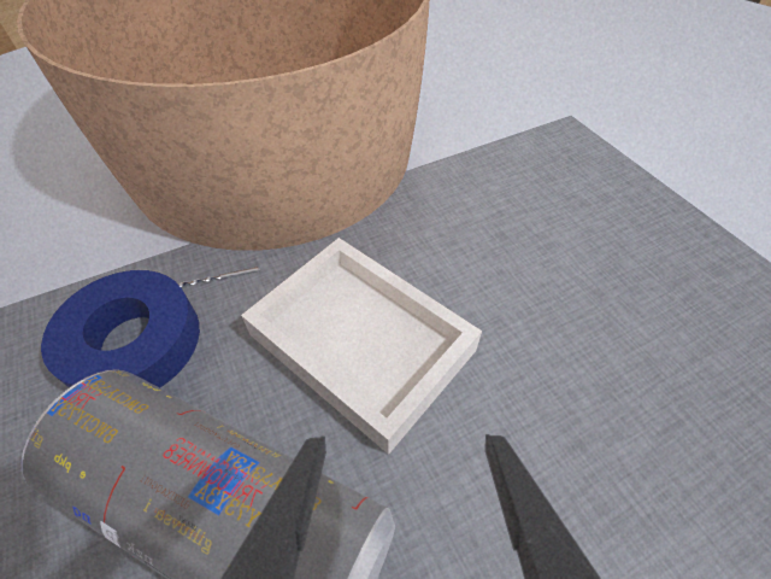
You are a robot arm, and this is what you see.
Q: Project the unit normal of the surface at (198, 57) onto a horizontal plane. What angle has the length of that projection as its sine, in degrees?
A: 84
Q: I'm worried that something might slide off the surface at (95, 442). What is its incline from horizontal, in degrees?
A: 7
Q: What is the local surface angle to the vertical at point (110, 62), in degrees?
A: 4
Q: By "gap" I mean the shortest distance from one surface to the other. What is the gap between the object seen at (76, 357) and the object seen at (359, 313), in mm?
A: 28
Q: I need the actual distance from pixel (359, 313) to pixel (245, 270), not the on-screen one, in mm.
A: 77
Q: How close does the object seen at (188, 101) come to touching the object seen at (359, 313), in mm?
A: 20
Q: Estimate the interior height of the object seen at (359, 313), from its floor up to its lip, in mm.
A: 12
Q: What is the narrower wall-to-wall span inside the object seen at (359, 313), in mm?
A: 58
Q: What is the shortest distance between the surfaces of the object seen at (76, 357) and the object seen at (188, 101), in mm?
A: 36
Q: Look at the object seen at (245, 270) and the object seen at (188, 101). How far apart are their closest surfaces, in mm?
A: 15
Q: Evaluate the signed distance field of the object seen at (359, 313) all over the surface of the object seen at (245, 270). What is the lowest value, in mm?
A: 30
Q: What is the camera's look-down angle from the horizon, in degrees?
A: 52
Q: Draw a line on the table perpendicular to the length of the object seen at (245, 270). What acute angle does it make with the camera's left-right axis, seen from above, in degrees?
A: 75
